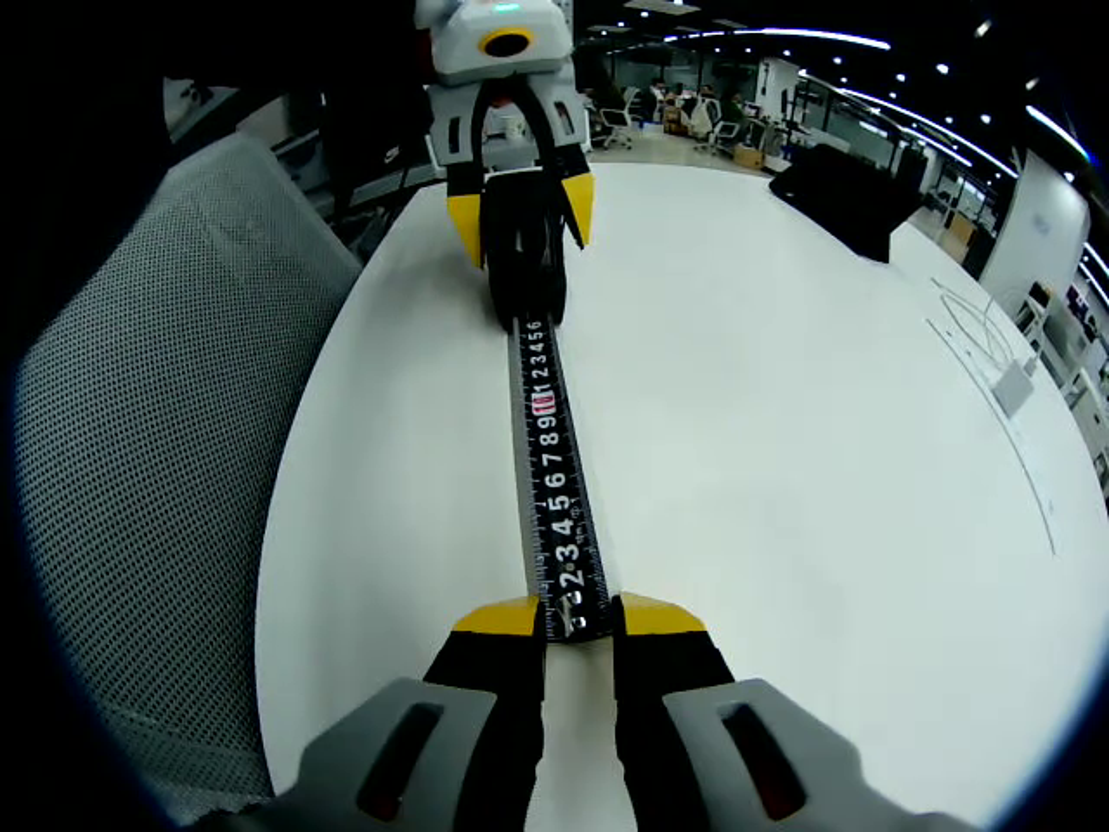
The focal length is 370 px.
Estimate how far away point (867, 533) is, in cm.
13.1
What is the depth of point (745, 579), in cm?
12.7
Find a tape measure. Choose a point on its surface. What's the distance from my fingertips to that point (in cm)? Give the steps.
Where the fingertips would meet: at (580, 594), depth ≈ 12.5 cm
Tape measure: at (548, 467), depth ≈ 15.1 cm
Forward = object depth − fingertip depth = 15.1 − 12.5 = 2.6 cm
Right of the fingertips ≈ -1.3 cm
Down from the fingertips ≈ -4.5 cm
Total distance = √(forward² + right² + down²) = √(2.6² + (-1.3)² + (-4.5)²) = 5.4 cm
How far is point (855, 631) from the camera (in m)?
0.105
